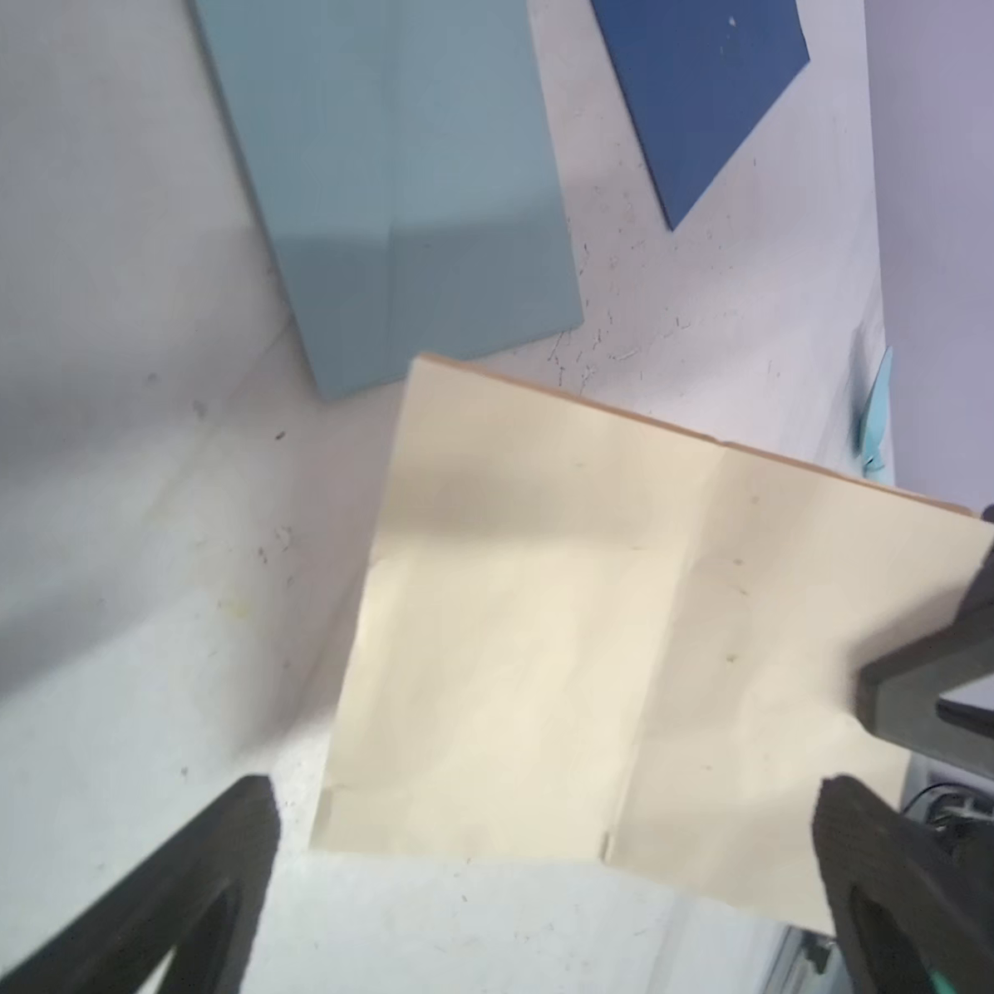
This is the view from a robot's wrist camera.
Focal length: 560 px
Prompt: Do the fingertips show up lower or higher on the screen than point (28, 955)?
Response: In the shot, the fingertips appear higher than point (28, 955).

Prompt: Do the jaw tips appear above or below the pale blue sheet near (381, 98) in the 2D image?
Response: In the 2D image, the jaw tips are below the pale blue sheet near (381, 98).

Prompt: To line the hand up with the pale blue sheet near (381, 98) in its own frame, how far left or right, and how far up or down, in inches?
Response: You'd move 1.9in left and 4.3in up.

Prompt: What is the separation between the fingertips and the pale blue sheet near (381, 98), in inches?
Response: Looks like 6.6in.

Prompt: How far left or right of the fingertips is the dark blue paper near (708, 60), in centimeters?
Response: Around 7.8cm right.

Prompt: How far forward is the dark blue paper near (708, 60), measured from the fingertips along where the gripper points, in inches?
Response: 11.0in along the approach axis.

